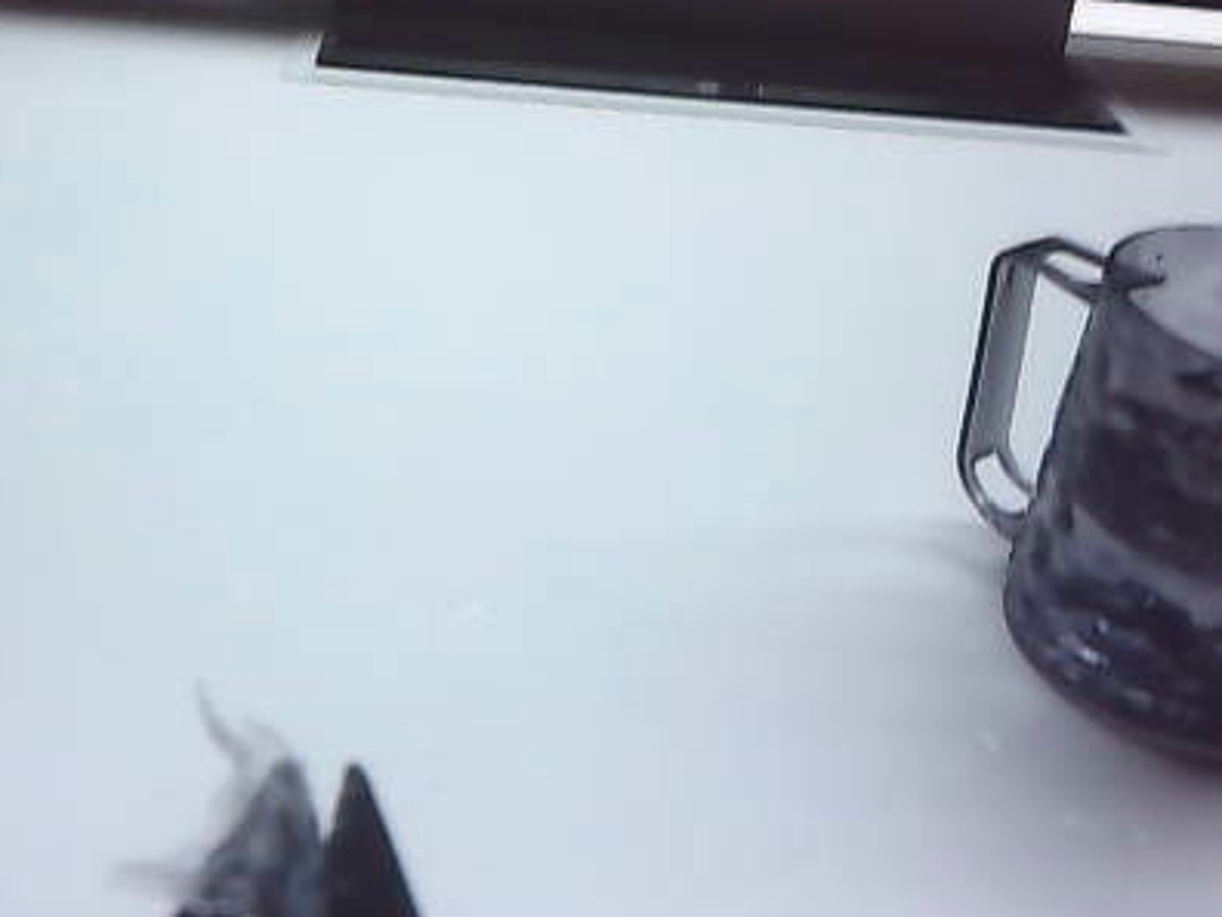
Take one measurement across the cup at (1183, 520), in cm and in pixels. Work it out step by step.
Real span: about 12.1 cm
Endpoints: (1183, 226), (1183, 761)
Span in the image = 761 - 226 = 535 px
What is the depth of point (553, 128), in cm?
60.4
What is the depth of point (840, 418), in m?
0.426
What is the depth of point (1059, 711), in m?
0.326
